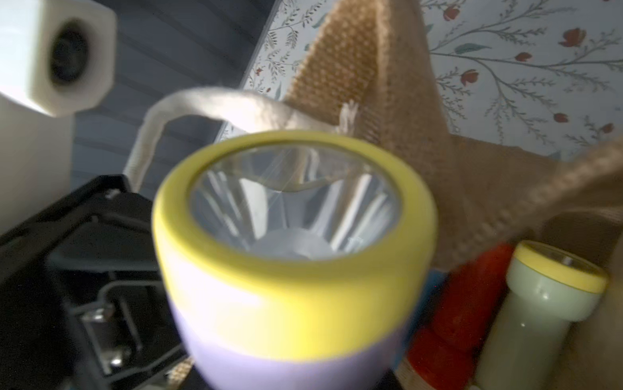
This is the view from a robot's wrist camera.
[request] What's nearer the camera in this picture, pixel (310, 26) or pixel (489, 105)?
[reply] Pixel (489, 105).
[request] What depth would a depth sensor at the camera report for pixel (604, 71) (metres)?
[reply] Approximately 0.226 m.
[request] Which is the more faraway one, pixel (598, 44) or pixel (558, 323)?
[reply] Pixel (598, 44).
